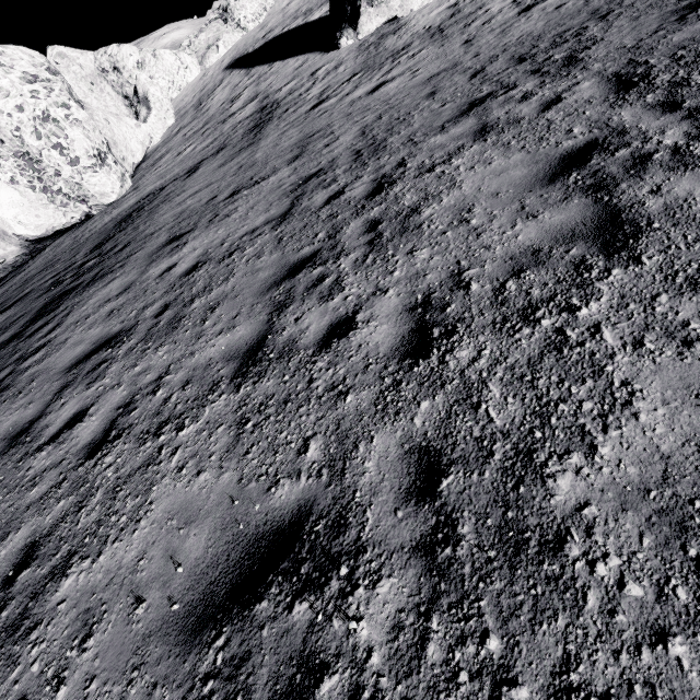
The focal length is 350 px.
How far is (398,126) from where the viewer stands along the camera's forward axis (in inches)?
339

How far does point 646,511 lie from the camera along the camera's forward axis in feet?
6.30

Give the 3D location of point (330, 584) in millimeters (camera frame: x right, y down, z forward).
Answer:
(-125, 1527, 2277)

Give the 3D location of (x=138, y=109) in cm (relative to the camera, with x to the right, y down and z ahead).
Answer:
(-1664, -1887, 2752)

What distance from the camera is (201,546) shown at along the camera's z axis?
9.29 ft

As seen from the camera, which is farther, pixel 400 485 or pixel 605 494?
pixel 400 485

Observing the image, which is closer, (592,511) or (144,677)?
(592,511)

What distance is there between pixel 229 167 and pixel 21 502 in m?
12.3

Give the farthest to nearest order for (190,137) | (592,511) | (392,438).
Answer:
(190,137) > (392,438) > (592,511)

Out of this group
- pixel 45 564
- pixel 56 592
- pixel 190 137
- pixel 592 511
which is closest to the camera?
pixel 592 511

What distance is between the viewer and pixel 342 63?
56.5 ft

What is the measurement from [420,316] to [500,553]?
2251 millimetres

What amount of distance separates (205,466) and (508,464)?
107 inches

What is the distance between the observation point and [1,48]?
1605 centimetres

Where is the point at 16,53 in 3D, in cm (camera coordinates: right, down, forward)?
(-1542, -1375, 1620)

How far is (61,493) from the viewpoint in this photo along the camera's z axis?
13.1 feet

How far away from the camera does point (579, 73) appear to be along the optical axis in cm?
655

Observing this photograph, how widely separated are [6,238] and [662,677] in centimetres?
2654

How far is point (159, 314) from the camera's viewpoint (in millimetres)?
6410

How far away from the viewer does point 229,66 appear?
29062 mm

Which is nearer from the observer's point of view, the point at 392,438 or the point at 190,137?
the point at 392,438

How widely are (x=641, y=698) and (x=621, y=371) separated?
1.80 metres

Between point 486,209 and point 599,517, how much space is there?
384 centimetres
